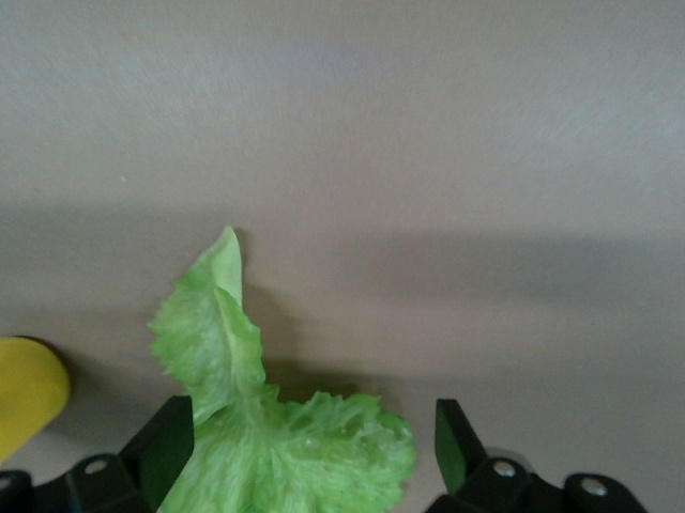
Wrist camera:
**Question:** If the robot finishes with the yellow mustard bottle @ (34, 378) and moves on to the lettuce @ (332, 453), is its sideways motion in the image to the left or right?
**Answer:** right

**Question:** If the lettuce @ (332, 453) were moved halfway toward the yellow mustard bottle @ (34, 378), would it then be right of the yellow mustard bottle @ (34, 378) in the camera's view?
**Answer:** yes

